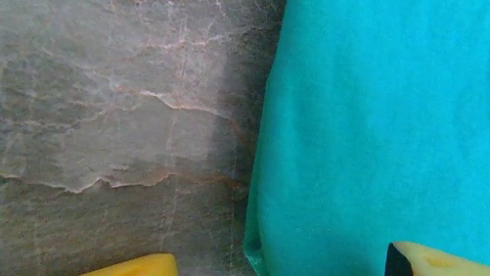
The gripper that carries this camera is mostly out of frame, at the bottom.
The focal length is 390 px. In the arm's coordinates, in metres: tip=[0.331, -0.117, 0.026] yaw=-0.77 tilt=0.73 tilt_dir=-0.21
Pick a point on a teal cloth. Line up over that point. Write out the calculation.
Teal cloth: at (428, 112)
Spot straight below the gripper: (258, 250)
Error right in the picture: about 0.073 m
Error up in the picture: about 0.032 m
Picture right, in the arm's axes = (cos(yaw), sin(yaw)) = (cos(-0.77), sin(-0.77)) = (0.718, -0.696)
Picture up, in the arm's axes = (-sin(yaw), cos(yaw)) = (0.696, 0.718)
Move = error right * picture right + error up * picture up = 0.073 * (0.718, -0.696) + 0.032 * (0.696, 0.718) = (0.075, -0.028) m
Goal = tip + move = (0.331, -0.117) + (0.075, -0.028) = (0.406, -0.145) m
Length of the move = sqrt(0.075^2 + (-0.028)^2) = 0.080 m
Lined up to begin with (within 0.02 m)? 0.080 >= 0.02, so no
